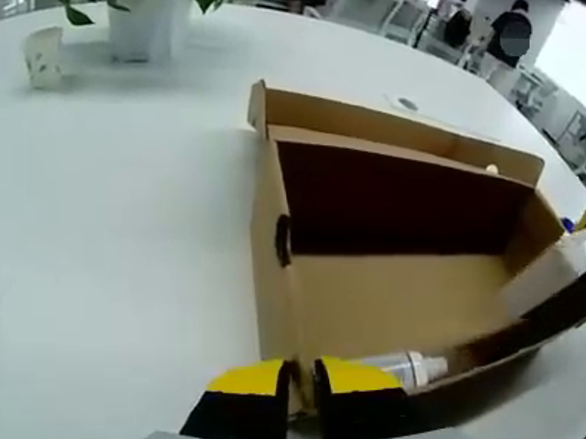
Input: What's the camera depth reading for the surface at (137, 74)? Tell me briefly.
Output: Somewhere near 0.393 m.
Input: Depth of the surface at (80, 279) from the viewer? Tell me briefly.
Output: Estimated at 0.188 m.
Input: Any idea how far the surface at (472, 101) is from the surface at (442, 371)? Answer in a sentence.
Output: I'd say 0.794 m.
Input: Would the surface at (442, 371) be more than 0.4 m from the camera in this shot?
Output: No.
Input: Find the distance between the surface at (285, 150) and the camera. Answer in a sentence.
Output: Its depth is about 0.197 m.
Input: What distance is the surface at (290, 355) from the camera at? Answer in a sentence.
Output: The camera is 0.124 m from the surface at (290, 355).
